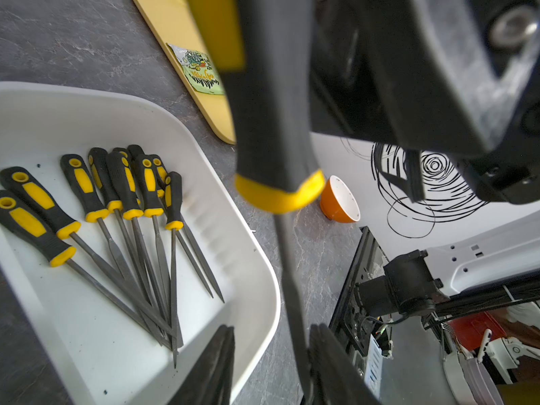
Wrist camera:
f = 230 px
Of pixel [469, 334] and pixel [123, 377], the camera is farther from pixel [469, 334].
Of pixel [371, 175] and pixel [179, 323], the camera is farther from pixel [371, 175].
Of pixel [259, 269] and pixel [193, 35], the camera is farther from pixel [193, 35].
The depth at pixel [467, 384] is 55.0 cm.
Between pixel [469, 334] and pixel [259, 269], the distance is 88.6 cm.
